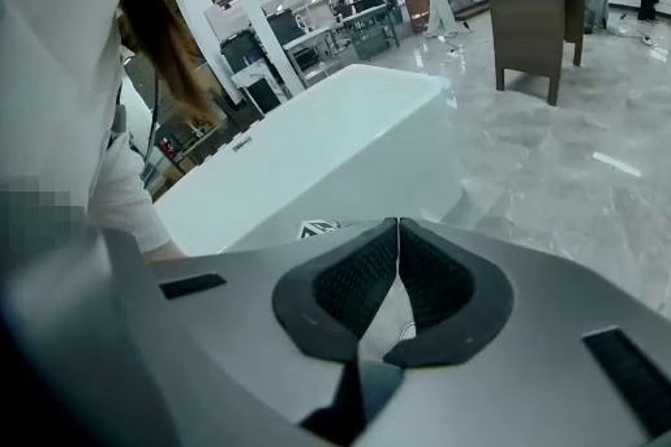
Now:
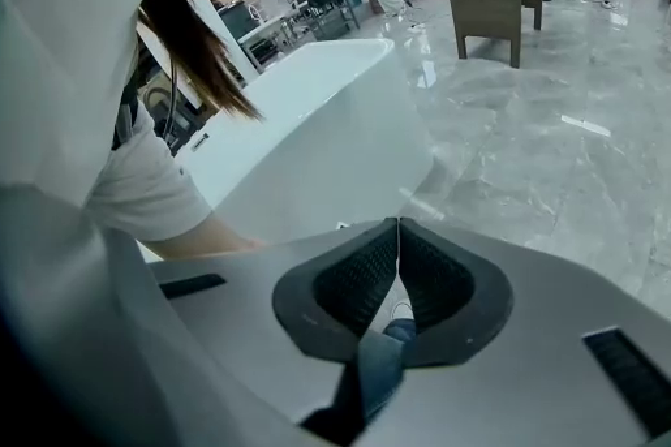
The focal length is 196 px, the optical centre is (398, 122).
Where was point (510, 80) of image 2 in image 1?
[546, 117]
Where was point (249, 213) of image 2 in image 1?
[293, 227]
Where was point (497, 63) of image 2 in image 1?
[534, 98]
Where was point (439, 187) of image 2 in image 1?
[465, 219]
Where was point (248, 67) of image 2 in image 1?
[290, 73]
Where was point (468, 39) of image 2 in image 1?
[507, 71]
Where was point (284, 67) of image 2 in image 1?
[330, 84]
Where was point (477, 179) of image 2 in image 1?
[503, 216]
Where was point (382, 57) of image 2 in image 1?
[431, 98]
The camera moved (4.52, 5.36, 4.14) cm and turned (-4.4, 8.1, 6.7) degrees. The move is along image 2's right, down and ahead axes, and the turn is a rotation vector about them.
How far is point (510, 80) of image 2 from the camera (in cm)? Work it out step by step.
Match in image 1: (546, 117)
Lens distortion: too large to triangulate
Depth ≈ 112.9 cm
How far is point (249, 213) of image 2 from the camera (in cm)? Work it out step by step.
Match in image 1: (293, 227)
Lens distortion: too large to triangulate
Depth ≈ 33.7 cm
